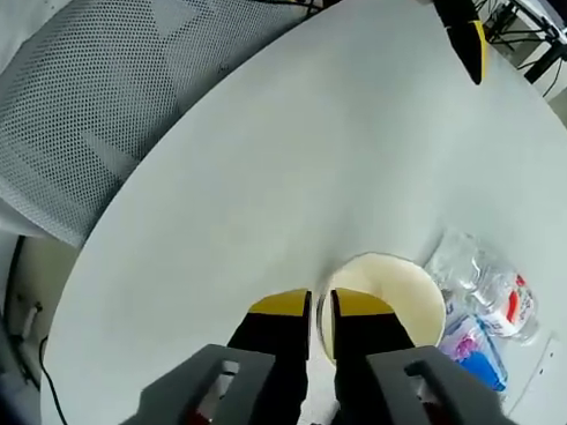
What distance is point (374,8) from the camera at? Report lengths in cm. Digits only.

26

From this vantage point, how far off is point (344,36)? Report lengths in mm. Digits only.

238

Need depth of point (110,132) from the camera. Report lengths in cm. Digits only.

18

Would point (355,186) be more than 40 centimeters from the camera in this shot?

No

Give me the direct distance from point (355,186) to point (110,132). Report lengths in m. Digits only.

0.24

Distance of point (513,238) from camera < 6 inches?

No

